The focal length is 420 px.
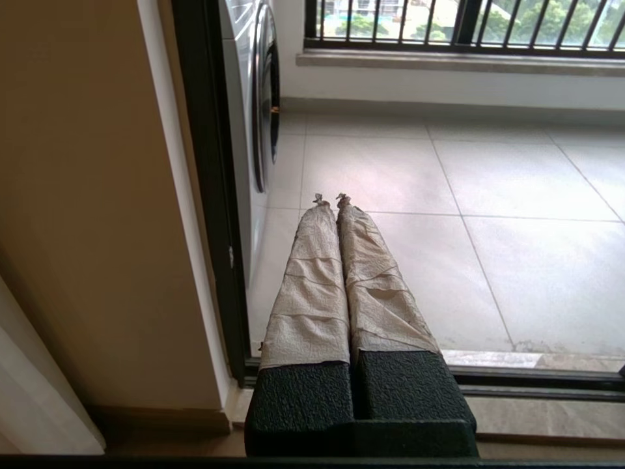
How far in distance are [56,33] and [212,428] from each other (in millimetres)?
837

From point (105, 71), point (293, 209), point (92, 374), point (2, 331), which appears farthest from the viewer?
point (293, 209)

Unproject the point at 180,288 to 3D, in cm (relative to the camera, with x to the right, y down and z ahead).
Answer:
(-20.5, 8.4, 64.8)

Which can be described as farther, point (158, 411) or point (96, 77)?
point (158, 411)

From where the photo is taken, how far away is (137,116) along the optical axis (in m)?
0.45

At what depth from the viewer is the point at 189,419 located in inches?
36.52

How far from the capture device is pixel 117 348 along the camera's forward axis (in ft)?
2.50

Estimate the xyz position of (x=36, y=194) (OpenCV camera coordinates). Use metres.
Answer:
(-0.351, -0.051, 0.523)

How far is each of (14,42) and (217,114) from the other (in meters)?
0.22

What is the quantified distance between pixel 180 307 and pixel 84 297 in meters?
0.15

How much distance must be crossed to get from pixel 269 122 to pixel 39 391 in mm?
806

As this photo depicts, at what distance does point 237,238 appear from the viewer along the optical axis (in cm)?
71.9

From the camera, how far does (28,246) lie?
1.919 ft

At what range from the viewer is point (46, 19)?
0.38m

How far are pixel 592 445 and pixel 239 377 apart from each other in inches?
31.69

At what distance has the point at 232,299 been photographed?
0.80 m

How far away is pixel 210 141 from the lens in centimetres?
56.4

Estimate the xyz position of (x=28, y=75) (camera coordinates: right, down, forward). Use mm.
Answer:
(-289, -162, 420)

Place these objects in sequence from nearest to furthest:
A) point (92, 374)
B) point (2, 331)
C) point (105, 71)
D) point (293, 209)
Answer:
point (105, 71)
point (2, 331)
point (92, 374)
point (293, 209)

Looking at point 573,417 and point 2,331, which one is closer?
point 2,331

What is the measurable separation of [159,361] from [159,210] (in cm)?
38.0

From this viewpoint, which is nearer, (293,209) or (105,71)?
(105,71)

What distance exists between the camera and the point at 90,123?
1.496ft
